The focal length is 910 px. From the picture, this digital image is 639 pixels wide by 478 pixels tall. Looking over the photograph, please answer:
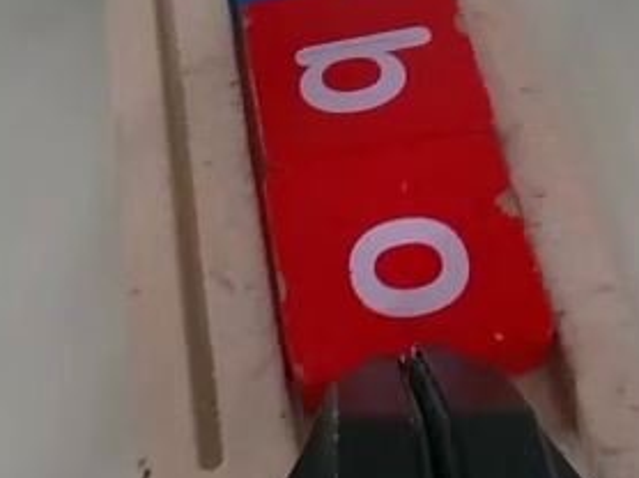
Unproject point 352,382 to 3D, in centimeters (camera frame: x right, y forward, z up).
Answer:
(0.3, 8.4, -1.4)

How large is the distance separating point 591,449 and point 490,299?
0.020 metres

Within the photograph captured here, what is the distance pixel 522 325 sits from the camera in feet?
0.320

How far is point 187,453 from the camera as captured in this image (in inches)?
4.00

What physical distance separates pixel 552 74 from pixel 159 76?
0.195 ft

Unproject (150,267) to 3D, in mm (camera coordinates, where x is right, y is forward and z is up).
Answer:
(-21, 116, -4)

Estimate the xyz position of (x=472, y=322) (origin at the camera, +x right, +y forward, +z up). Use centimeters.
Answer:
(1.7, 9.7, -0.9)

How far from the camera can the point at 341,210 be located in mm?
106

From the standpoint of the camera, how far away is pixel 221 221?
4.65 inches

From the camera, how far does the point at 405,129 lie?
0.374 ft

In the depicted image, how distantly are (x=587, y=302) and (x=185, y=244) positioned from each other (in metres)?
0.051

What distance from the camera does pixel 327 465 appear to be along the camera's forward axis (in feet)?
0.227

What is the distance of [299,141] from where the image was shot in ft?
0.379

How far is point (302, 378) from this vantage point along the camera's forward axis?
3.75 inches

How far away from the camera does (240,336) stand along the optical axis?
109 millimetres

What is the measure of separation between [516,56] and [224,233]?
4.9 cm

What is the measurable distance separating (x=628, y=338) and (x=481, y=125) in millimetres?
32
